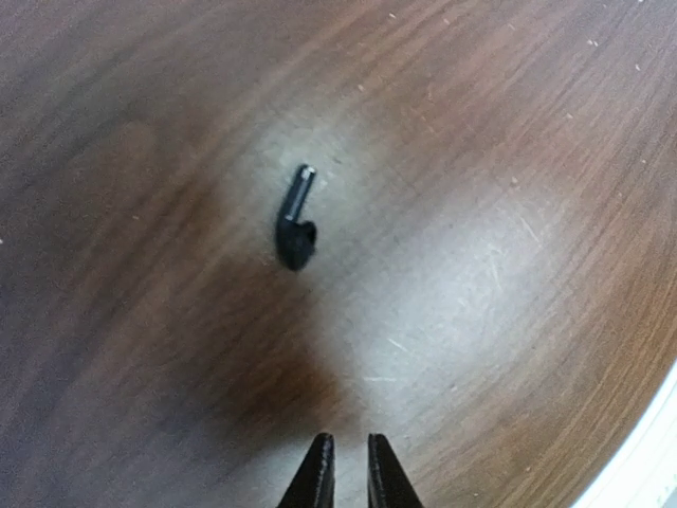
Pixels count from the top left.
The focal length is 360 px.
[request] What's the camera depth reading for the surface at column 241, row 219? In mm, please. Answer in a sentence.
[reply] That's 107 mm.
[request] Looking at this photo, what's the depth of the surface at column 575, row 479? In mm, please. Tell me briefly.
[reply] Maybe 140 mm.
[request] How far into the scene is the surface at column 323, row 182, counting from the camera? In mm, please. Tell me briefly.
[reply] Around 111 mm.
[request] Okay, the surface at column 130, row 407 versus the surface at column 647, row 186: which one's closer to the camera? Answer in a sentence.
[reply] The surface at column 130, row 407 is nearer the lens.
